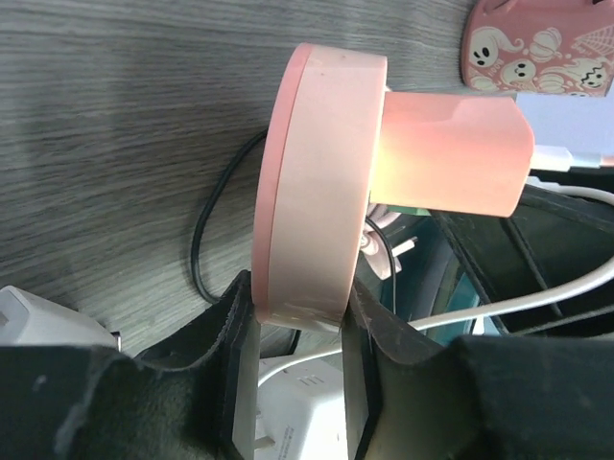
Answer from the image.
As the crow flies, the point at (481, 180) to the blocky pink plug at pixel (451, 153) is 1.2 centimeters.
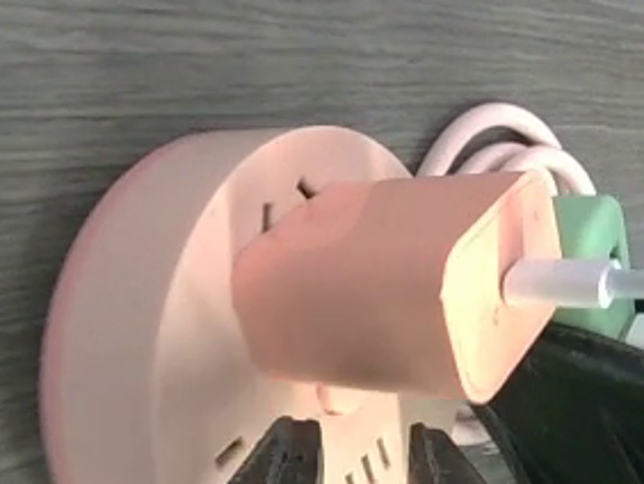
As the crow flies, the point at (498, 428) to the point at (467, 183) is 5.8 centimeters.
